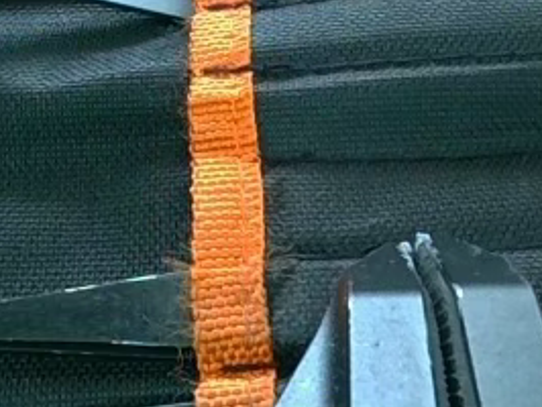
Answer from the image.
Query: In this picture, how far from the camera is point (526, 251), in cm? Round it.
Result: approx. 11 centimeters
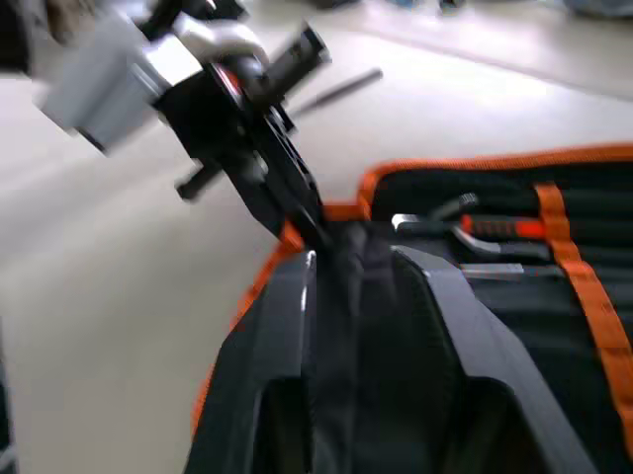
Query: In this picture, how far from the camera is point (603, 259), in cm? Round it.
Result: approx. 17 centimeters
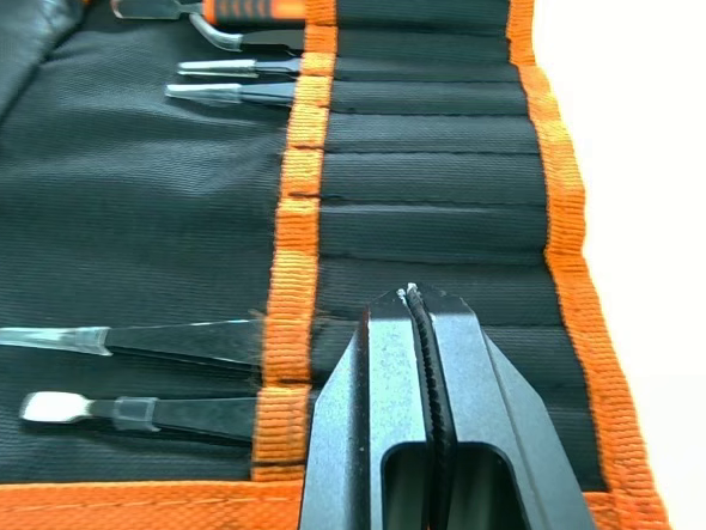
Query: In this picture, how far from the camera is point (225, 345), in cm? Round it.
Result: approx. 10 centimeters
